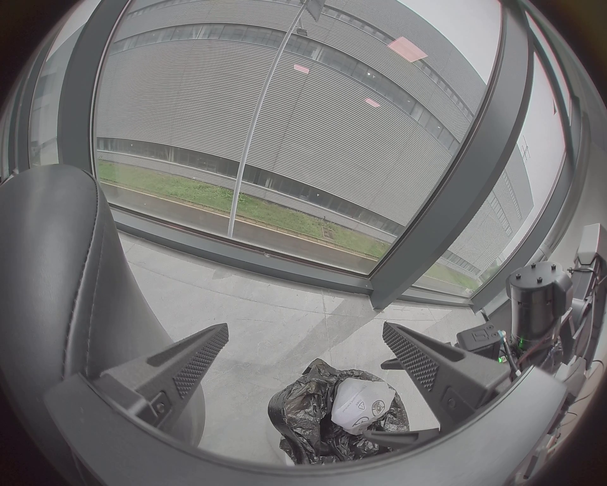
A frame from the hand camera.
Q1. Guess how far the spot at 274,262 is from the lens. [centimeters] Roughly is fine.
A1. 64

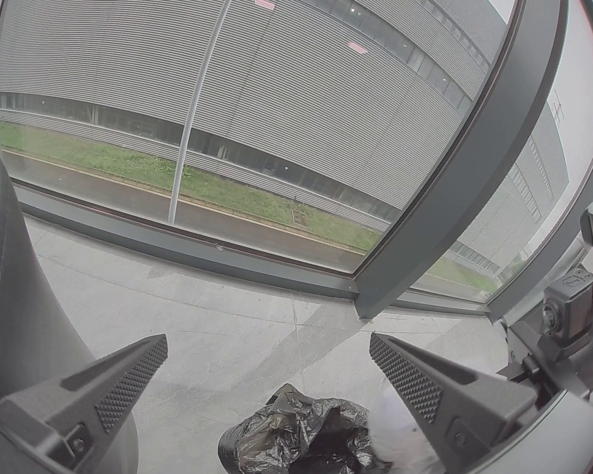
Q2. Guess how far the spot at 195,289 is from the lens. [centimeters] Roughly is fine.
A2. 53

